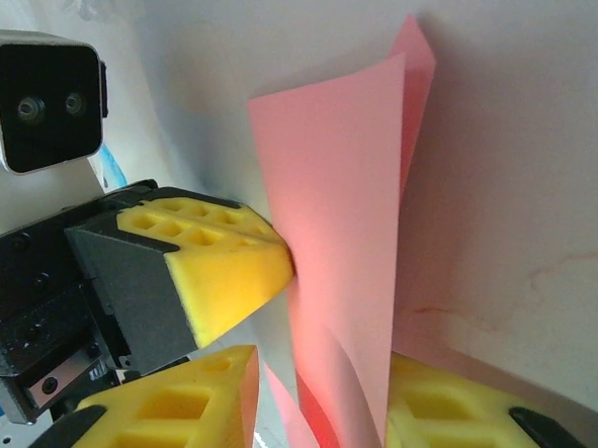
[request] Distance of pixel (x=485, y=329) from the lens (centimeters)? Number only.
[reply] 8.2
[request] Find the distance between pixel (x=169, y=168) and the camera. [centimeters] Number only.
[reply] 25.2
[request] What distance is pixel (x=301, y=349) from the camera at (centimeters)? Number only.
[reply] 15.4
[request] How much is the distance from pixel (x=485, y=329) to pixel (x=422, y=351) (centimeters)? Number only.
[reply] 2.3
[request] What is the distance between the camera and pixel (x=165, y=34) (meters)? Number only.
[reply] 0.182
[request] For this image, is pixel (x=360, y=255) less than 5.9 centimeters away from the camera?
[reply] Nope
